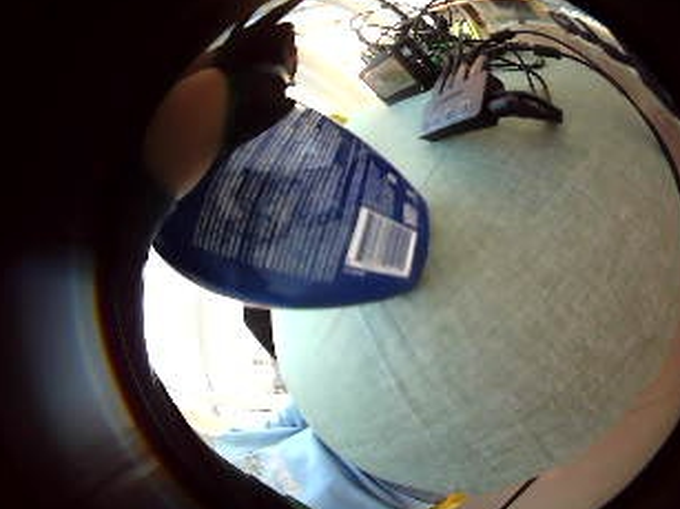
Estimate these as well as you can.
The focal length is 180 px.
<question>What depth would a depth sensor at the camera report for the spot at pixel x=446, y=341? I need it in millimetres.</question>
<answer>about 88 mm</answer>
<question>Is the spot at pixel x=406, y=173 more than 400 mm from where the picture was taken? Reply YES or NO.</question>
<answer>NO</answer>
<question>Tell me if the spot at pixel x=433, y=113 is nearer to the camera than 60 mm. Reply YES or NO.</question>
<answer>NO</answer>
